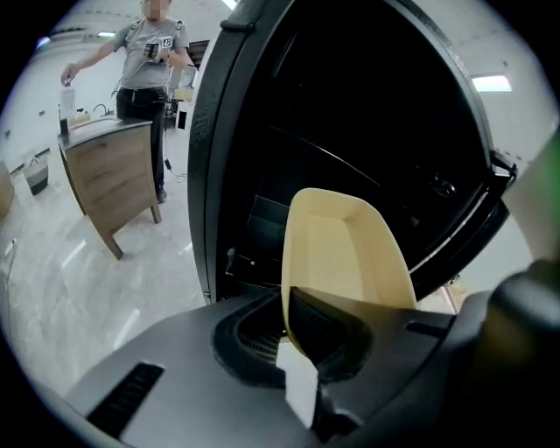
Operator: From this vantage point, how far off is point (x=311, y=310), in cm? Number only.
Robot: 7.5
Operator: Estimate how far from the lens point (x=310, y=206) is. Give it in cm. Number only.
Robot: 17.0
Operator: Tell me how far into the scene point (x=197, y=178) sits, measured from the camera. Give it in cm. Number only.
Robot: 9.6
Operator: depth of point (x=394, y=298)
Give it in cm. Number only.
Robot: 11.7
Operator: Range to point (x=311, y=241), in cm? Number only.
Robot: 16.0
Operator: Next, the distance between point (x=311, y=241) and point (x=311, y=310). Give it in cm. Number only.
Robot: 9.3
